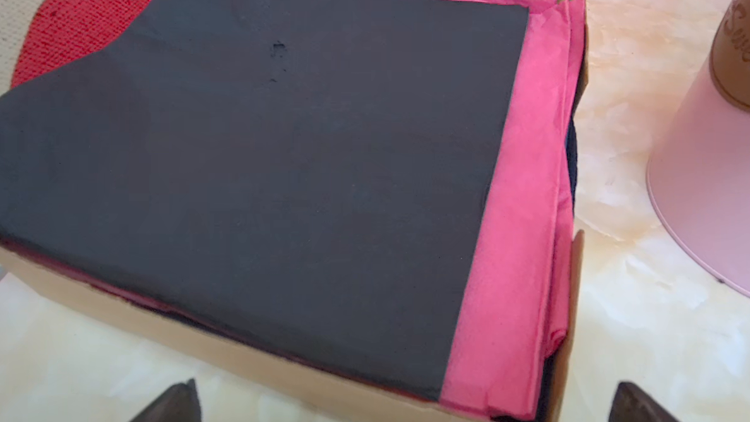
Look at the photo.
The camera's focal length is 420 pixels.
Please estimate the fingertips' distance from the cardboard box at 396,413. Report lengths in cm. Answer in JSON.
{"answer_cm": 2.6}

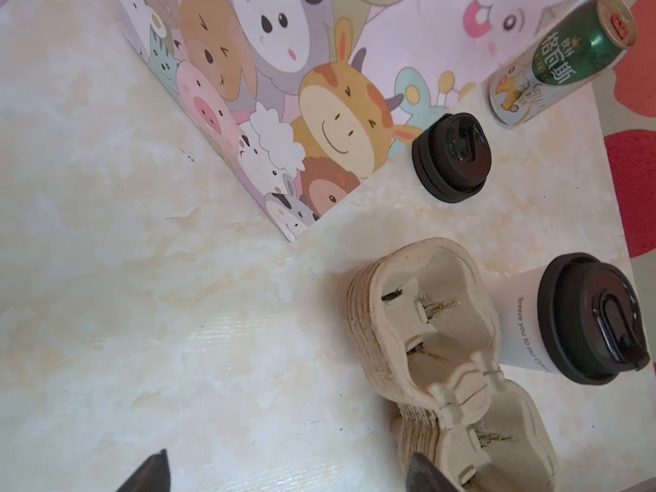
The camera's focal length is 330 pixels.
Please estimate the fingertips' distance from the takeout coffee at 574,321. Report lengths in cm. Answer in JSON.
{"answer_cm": 23.1}

